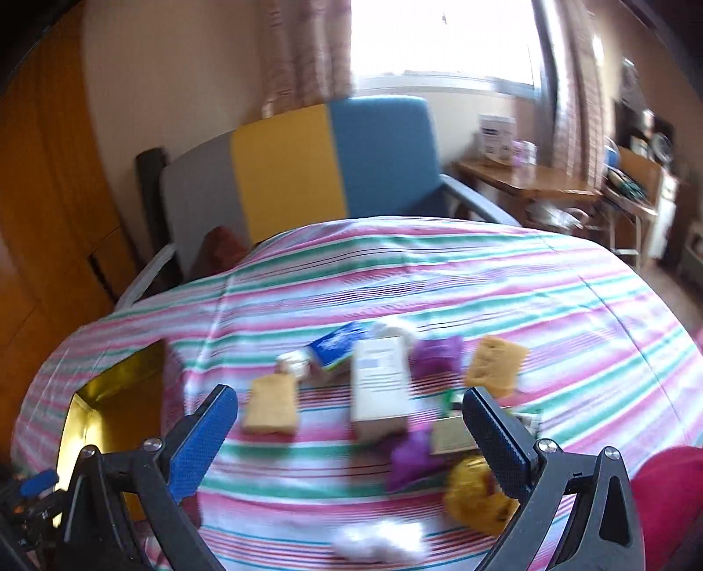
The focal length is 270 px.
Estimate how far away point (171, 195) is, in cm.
88.5
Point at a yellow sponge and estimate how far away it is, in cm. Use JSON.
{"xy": [272, 405], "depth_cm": 25.6}
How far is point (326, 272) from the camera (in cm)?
48.3
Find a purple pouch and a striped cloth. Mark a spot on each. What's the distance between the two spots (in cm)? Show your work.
Purple pouch: at (433, 355), depth ~ 28.2 cm
Striped cloth: at (352, 272), depth ~ 47.1 cm
Difference across the image ~ 14.3 cm
Depth difference = 47.1 - 28.2 = 18.9 cm
Total distance = sqrt(difference across the image**2 + depth difference**2) = sqrt(14.3**2 + 18.9**2) = 23.7 cm
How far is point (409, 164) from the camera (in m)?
0.87
